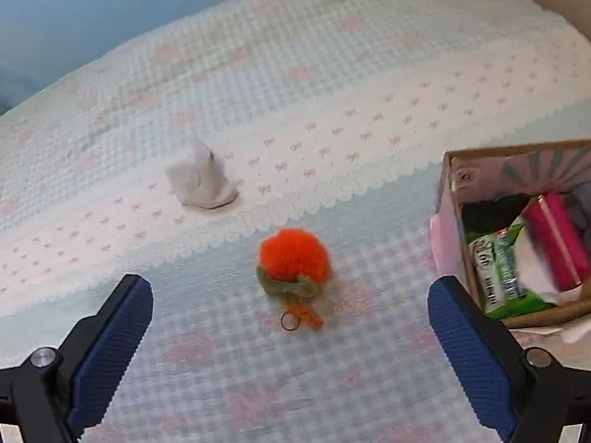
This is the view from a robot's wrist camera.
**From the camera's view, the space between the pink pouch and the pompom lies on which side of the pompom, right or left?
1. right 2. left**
1. right

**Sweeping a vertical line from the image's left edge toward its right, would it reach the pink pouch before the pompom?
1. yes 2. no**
2. no

